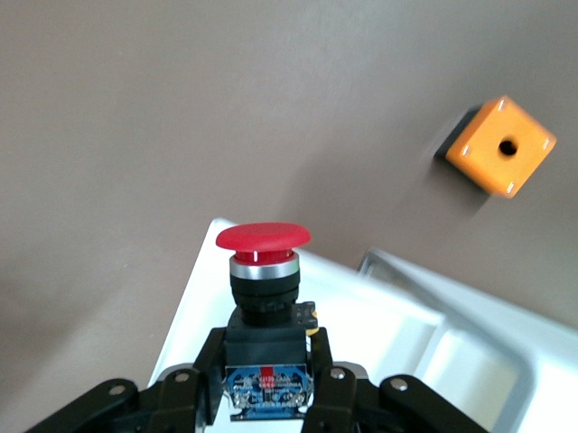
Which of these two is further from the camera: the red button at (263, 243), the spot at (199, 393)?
The red button at (263, 243).
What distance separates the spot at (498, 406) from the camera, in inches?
Approximately 7.7 inches.
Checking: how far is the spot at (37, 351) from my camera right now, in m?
Approximately 0.440 meters.
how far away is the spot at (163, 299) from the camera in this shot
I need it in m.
Approximately 0.436 meters.
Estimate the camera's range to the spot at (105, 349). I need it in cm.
Approximately 44.3 centimeters.
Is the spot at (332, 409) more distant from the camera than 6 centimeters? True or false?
True.
